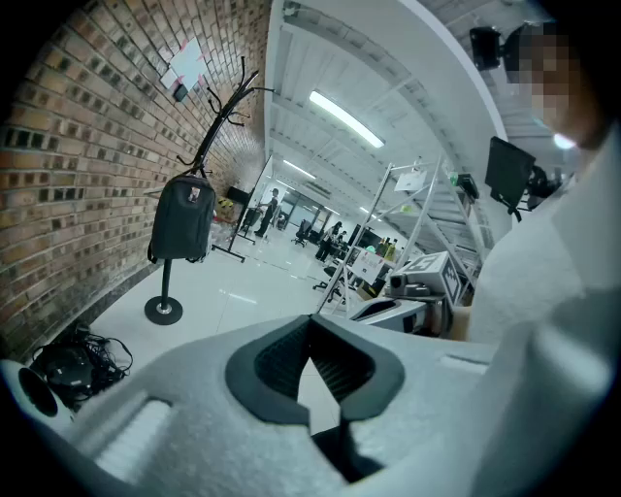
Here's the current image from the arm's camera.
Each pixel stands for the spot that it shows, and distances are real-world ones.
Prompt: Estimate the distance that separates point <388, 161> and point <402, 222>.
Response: 2.07 metres

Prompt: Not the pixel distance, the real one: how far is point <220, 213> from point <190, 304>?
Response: 1.48 metres

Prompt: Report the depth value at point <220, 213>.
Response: 2.02 metres

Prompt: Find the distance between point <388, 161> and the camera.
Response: 2.58 metres

